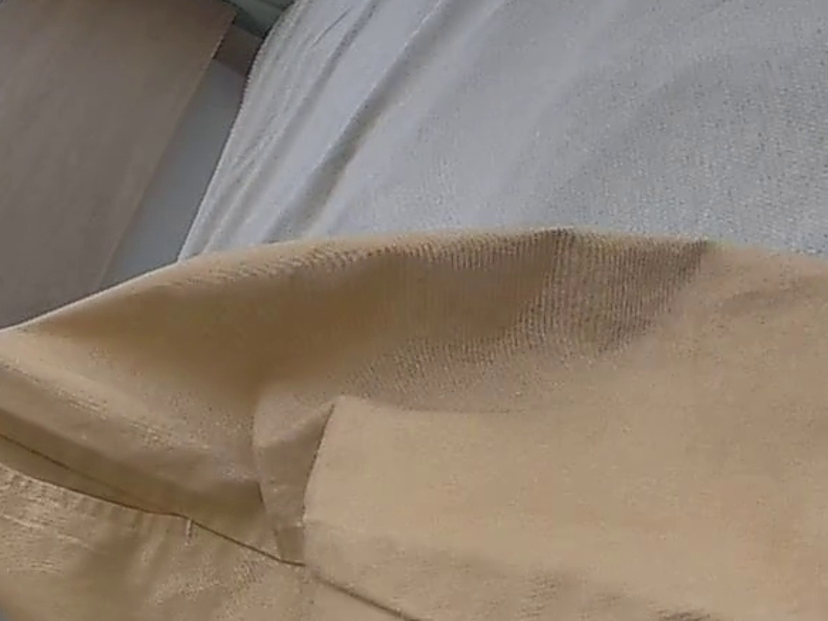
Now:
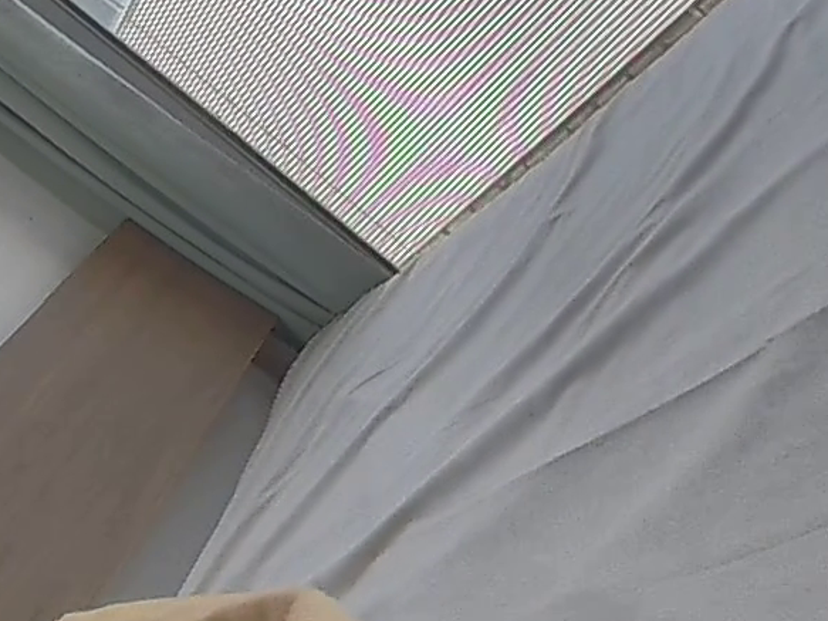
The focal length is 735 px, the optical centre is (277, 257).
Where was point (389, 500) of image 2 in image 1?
[359, 107]
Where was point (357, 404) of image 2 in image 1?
[323, 50]
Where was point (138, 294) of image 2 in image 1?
[84, 2]
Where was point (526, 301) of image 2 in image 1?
out of view
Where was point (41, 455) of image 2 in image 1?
[4, 175]
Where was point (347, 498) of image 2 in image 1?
[317, 129]
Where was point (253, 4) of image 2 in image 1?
out of view
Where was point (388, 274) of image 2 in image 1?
out of view
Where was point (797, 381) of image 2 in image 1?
out of view
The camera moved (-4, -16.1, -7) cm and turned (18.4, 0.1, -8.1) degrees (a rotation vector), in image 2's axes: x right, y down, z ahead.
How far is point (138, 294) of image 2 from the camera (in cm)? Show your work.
Match in image 1: (84, 2)
Lens distortion: too large to triangulate
Depth ≈ 147.0 cm
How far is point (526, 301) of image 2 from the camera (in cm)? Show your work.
Match in image 1: out of view, so can't triangulate
Depth ≈ 80.4 cm
